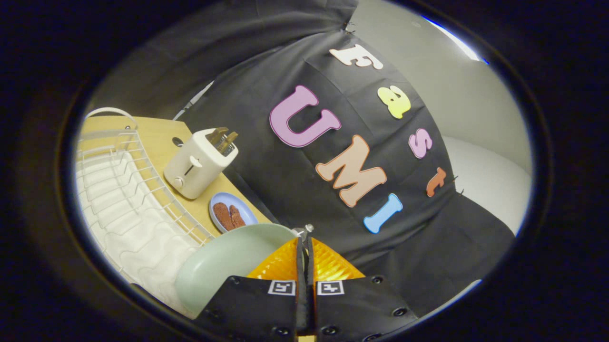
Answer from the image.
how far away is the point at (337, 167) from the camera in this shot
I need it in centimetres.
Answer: 76
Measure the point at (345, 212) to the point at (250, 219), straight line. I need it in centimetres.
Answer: 51
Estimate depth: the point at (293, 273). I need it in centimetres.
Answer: 8
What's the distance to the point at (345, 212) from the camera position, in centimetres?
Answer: 81
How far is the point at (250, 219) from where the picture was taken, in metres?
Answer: 0.53
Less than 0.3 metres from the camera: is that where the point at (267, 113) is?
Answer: No.
